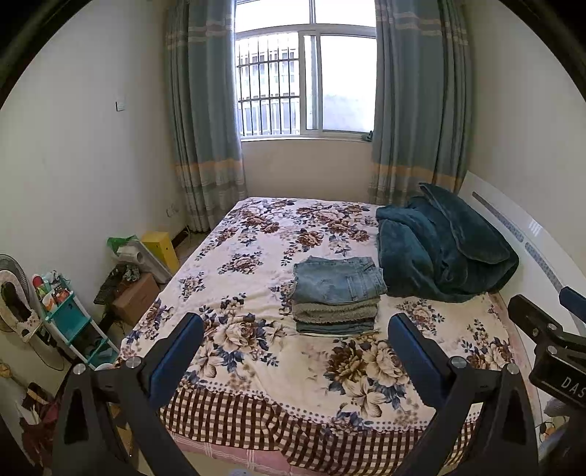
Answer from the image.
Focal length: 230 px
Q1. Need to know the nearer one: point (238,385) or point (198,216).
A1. point (238,385)

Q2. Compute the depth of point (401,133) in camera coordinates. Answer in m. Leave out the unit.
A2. 1.63

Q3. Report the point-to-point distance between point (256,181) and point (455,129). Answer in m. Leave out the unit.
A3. 2.10

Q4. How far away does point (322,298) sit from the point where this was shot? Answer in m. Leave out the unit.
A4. 0.77

